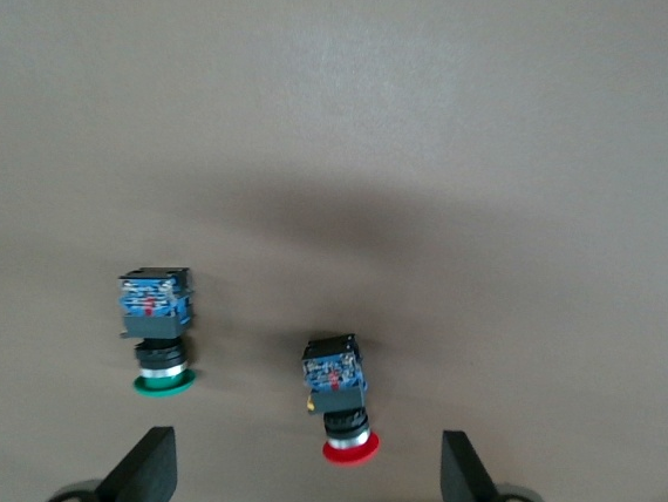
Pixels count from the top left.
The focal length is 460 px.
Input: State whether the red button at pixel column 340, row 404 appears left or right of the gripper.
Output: right
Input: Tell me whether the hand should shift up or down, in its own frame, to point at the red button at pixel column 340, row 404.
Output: down
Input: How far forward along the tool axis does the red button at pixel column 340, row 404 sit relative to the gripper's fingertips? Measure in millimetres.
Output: 115 millimetres
